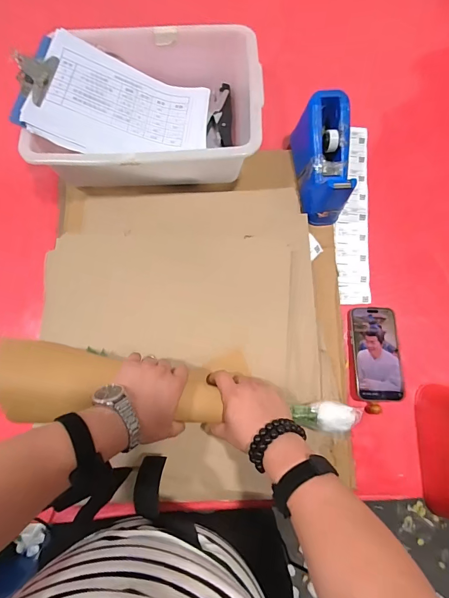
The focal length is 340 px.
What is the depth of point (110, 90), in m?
0.61
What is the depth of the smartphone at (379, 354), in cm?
60.0
